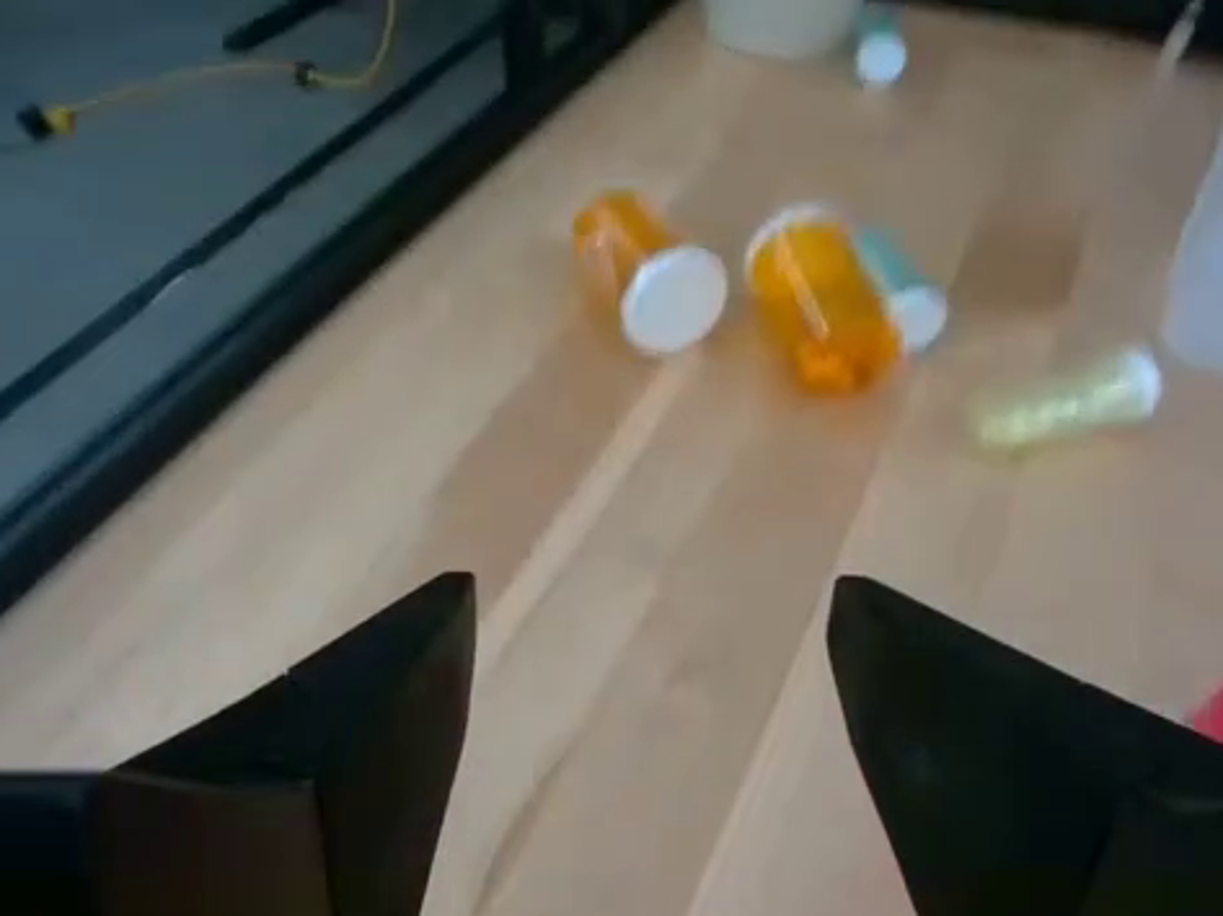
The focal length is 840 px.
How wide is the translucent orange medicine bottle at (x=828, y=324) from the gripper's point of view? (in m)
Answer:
0.044
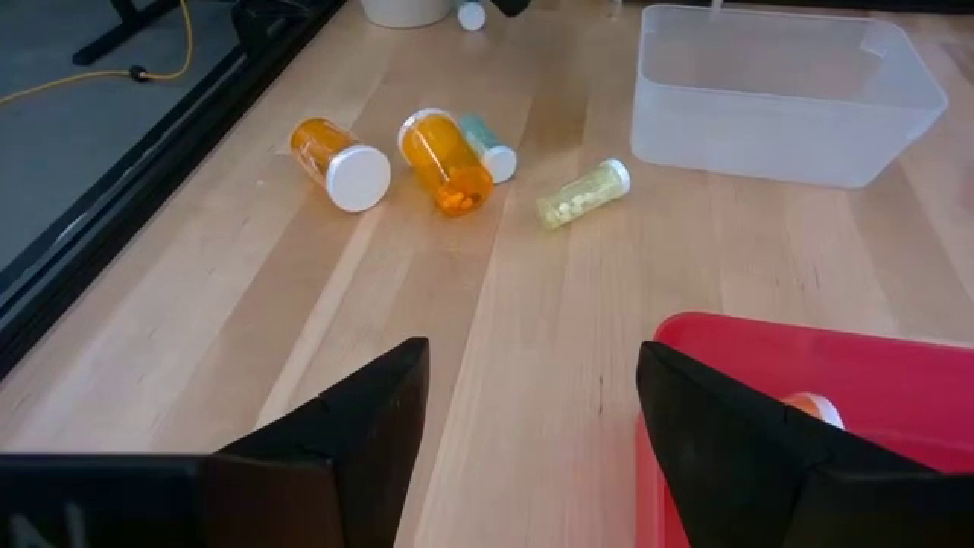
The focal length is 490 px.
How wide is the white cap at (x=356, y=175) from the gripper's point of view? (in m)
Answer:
0.046
